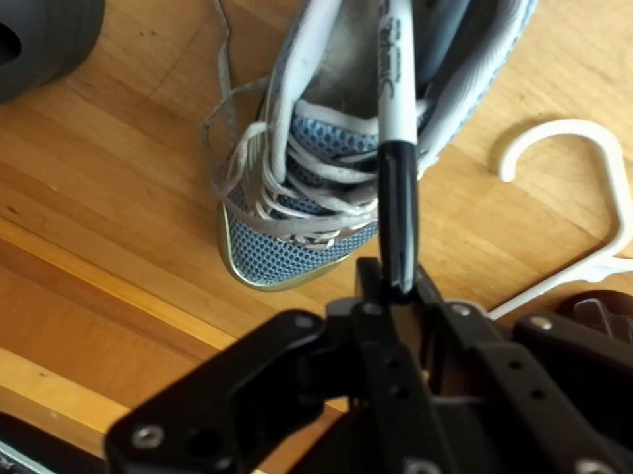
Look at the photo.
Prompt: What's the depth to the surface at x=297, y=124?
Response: 17.6 cm.

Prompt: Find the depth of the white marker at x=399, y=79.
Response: 15.1 cm.

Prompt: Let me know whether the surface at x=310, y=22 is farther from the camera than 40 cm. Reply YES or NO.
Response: NO.

